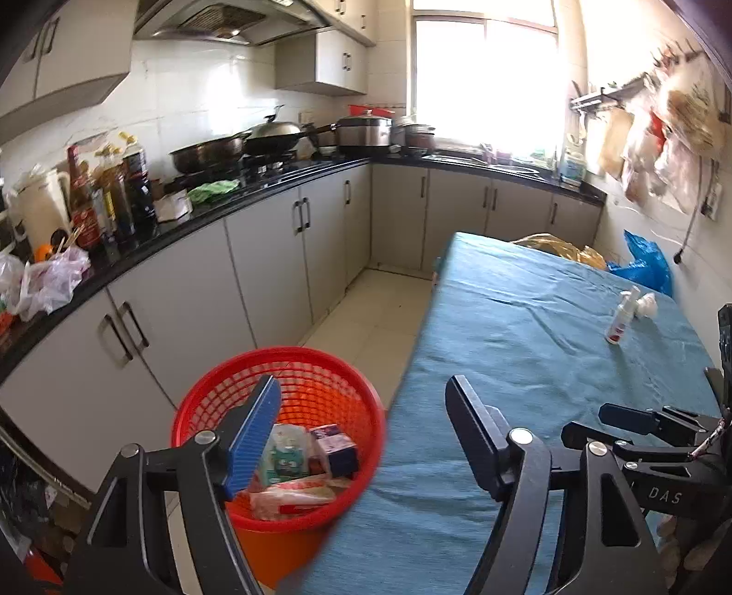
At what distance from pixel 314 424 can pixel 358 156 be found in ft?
5.123

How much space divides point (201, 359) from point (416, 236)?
141.6 centimetres

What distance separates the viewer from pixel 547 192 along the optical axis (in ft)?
4.189

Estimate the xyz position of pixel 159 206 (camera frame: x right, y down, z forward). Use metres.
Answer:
(-0.538, -0.242, 0.567)

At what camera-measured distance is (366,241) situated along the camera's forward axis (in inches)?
71.79

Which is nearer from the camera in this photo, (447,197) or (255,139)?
(255,139)

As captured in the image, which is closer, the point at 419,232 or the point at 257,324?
the point at 257,324

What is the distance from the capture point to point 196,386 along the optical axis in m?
0.258

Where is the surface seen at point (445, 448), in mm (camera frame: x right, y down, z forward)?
(69, 131, 215)

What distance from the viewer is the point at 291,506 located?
21.9 cm

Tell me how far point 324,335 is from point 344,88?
63.19 inches

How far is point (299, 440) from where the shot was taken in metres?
0.291

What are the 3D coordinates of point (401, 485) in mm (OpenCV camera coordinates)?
(29, 148, 187)

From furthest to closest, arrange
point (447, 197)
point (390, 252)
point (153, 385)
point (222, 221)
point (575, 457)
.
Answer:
point (390, 252)
point (447, 197)
point (222, 221)
point (153, 385)
point (575, 457)

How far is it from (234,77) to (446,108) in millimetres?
1497

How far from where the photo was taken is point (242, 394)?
12.07 inches

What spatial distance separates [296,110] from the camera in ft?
5.158

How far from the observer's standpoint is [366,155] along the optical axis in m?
1.583

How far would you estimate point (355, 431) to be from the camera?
0.286 m

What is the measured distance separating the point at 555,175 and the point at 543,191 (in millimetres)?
514

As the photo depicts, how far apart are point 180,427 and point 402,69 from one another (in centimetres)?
237.2

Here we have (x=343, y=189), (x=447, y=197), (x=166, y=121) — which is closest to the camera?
(x=166, y=121)
